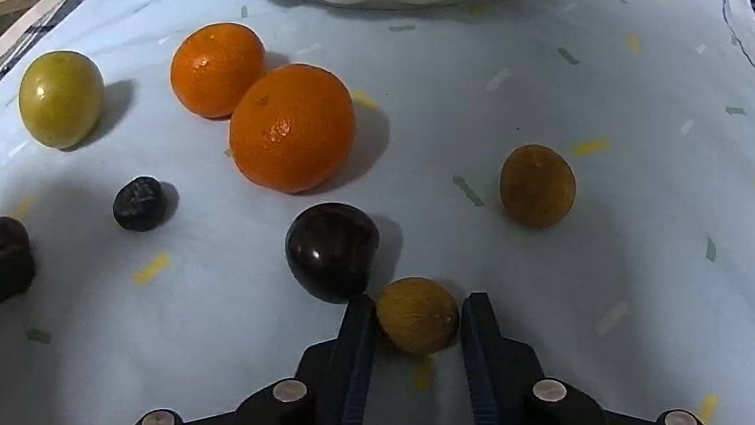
the small brown round fruit at (x=538, y=183) breadth - 2.6 cm
camera range to the small brown round fruit at (x=538, y=183) - 14.0 cm
the green fruit at (x=61, y=86) distance from lens - 15.0 cm
